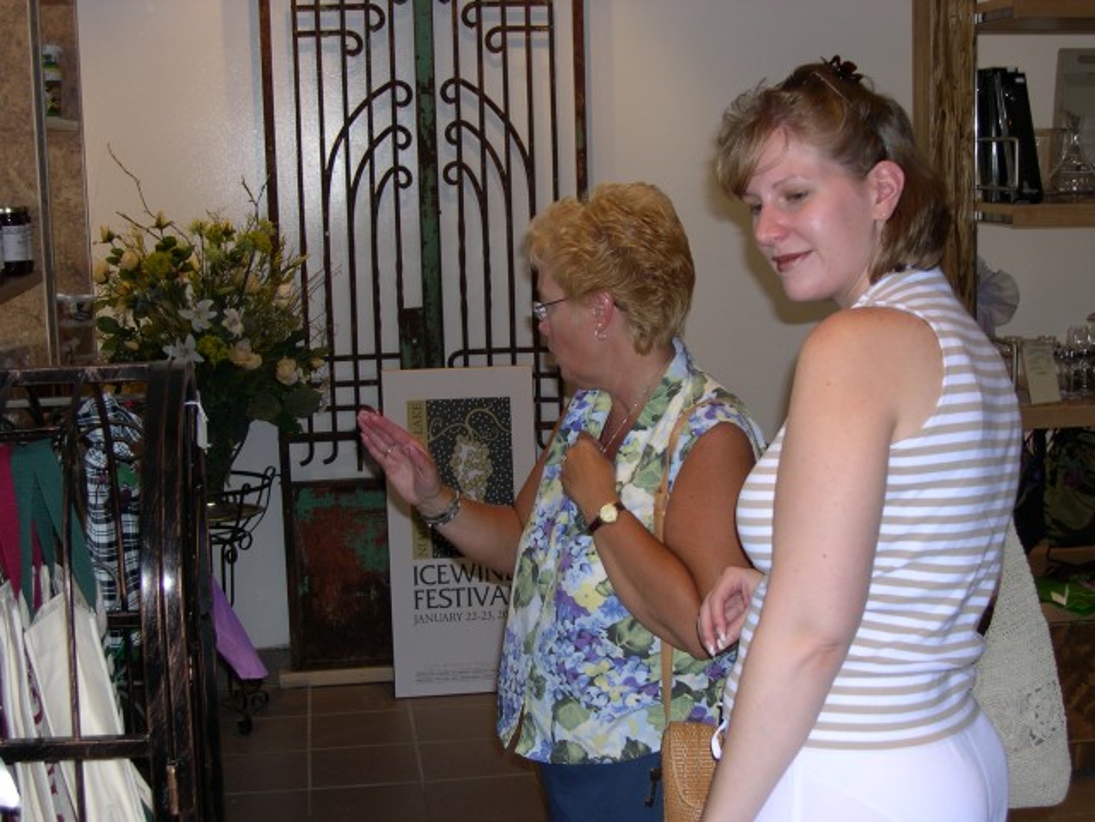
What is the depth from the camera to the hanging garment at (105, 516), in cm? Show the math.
Edges: (108, 393), (123, 609)
Physical size across the view ≈ 27.3 cm
Size in pixels = √((123 - 108)² + (609 - 393)²) = 217 px
Focal length ≈ 1420 px
Depth = focal length × physical size / size in pixels = 1420 × 27.3 / 217 = 178.6 cm
